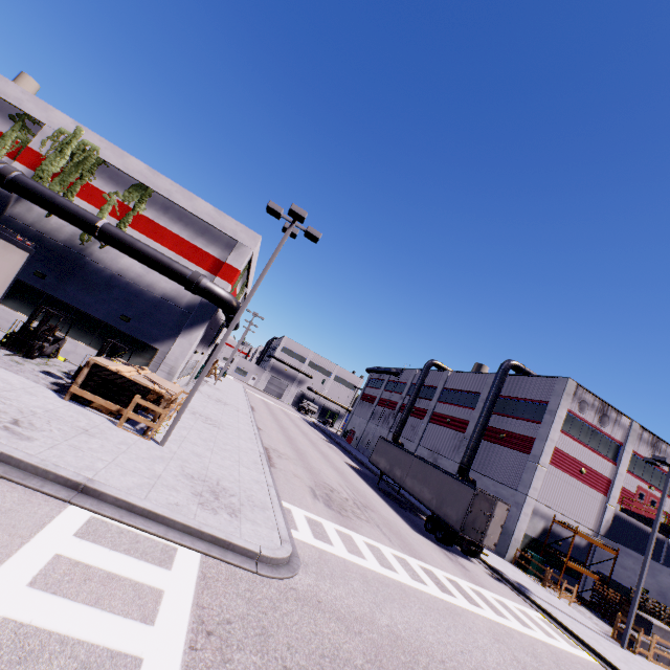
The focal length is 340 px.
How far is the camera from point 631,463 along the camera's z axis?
95.7 ft

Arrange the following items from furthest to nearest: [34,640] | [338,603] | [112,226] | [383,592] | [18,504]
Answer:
[112,226]
[383,592]
[338,603]
[18,504]
[34,640]

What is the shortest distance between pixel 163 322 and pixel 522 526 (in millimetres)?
28696

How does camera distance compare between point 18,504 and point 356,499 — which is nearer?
point 18,504

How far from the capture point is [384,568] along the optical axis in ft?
39.4

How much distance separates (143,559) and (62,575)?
1458 mm

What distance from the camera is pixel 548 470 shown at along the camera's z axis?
26406 millimetres

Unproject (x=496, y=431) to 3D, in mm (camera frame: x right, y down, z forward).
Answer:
(15126, 9056, 31328)

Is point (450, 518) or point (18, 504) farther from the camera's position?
point (450, 518)

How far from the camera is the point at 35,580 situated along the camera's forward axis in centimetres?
486

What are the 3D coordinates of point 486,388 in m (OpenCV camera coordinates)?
(15.88, 5.66, 35.16)

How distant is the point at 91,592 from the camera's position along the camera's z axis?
5148 mm

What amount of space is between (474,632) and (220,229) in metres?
21.0

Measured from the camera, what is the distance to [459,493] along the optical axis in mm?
21016

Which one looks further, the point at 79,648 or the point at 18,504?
the point at 18,504

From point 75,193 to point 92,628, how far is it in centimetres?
2020

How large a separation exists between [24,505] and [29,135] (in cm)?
2011

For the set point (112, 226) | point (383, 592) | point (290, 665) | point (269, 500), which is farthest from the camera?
point (112, 226)

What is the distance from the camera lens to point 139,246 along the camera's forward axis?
17062 mm

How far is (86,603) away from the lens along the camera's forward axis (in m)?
4.92

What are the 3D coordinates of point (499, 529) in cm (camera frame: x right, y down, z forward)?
(991, 1168, 2014)

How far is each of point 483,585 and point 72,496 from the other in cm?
1803

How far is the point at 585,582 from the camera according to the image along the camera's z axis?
26.4 meters
